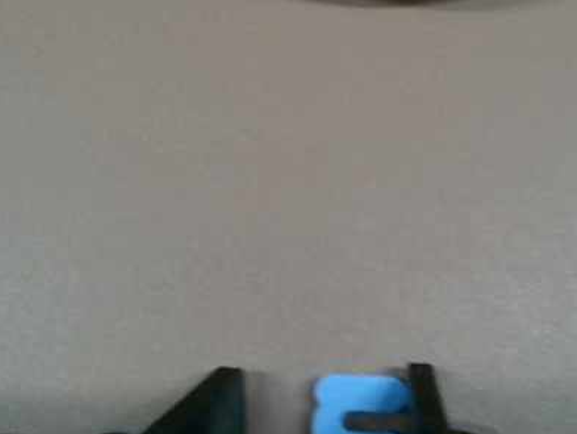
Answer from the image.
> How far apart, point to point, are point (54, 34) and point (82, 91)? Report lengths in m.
0.023 metres
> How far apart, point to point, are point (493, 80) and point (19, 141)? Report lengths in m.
0.148 metres
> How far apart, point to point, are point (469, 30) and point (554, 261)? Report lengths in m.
0.082 metres
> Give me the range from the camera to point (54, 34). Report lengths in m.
Roughly 0.189 metres.
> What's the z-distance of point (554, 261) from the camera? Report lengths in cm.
Approximately 16.4 centimetres.
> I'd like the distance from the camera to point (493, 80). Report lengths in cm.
18.0 centimetres from the camera.
